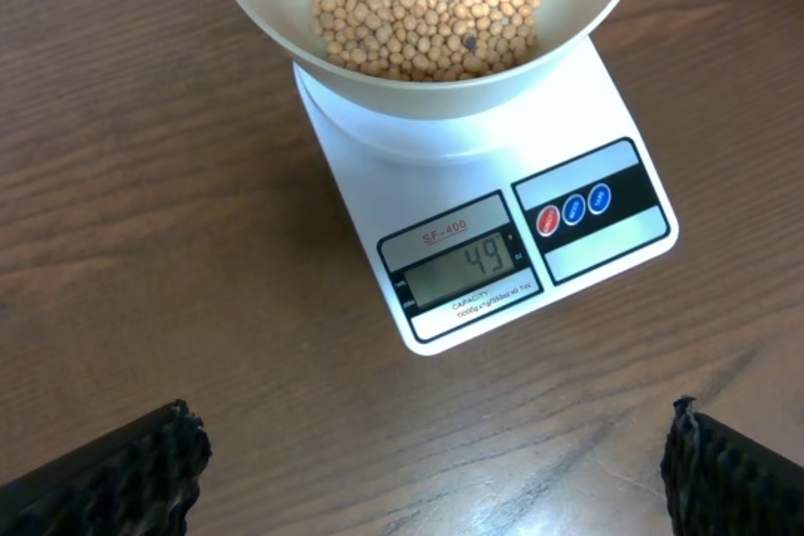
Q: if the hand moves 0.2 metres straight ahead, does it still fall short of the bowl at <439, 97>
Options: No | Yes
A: No
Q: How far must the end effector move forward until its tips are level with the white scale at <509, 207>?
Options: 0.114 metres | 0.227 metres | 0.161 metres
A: 0.161 metres
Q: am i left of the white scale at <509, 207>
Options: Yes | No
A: Yes
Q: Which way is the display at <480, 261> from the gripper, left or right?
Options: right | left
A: right
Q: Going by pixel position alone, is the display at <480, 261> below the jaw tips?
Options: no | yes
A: no
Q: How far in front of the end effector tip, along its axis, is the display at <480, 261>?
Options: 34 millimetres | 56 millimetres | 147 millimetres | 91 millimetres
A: 147 millimetres
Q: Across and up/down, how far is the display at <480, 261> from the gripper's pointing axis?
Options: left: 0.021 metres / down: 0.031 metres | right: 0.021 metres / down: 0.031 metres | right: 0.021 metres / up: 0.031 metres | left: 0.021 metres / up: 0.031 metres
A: right: 0.021 metres / down: 0.031 metres
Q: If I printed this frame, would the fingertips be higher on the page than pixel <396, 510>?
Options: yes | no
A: yes
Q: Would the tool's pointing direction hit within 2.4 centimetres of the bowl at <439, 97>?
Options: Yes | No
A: No
